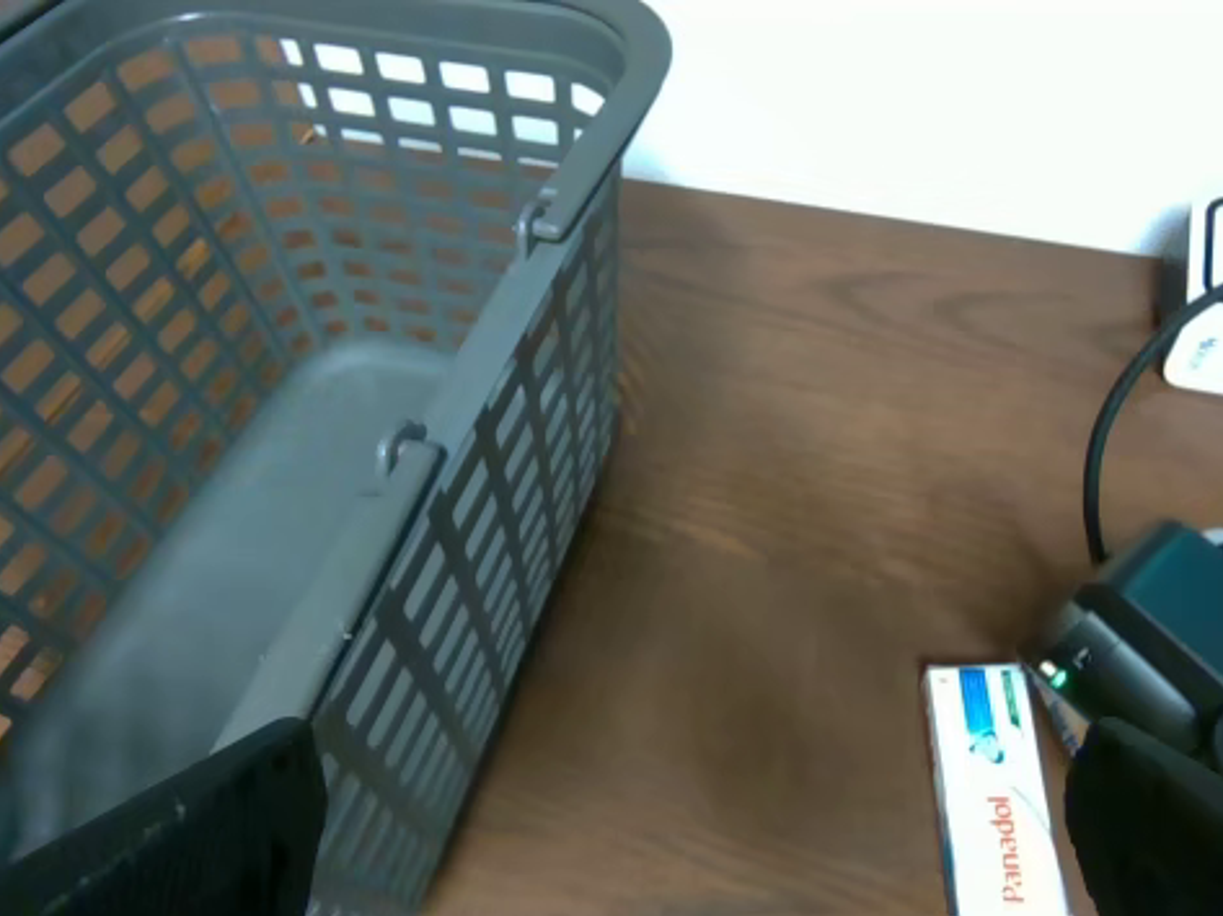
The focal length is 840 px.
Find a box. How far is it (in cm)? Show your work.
Pixel: (1004, 883)
Opposite edges: (939, 809), (1043, 790)
Size in the image = √((1043 − 939)² + (809 − 790)²) = 106 px
Actual size ≈ 5.3 cm
Depth = focal length × actual size ÷ size in the image = 840 × 5.3 ÷ 106 = 42.0 cm
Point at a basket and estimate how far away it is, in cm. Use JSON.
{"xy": [239, 210], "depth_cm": 48.3}
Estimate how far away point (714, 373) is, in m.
0.607
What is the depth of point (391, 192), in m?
0.477
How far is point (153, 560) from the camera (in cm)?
47.8
